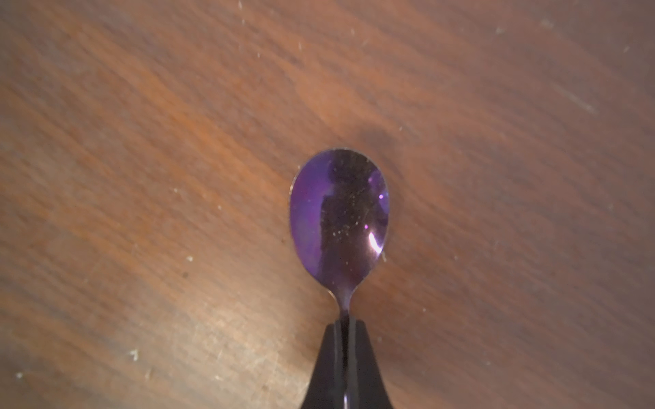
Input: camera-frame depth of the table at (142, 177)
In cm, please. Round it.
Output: About 10cm
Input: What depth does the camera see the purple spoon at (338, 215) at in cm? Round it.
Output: About 9cm
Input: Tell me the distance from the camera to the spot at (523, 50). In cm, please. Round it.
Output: About 10cm
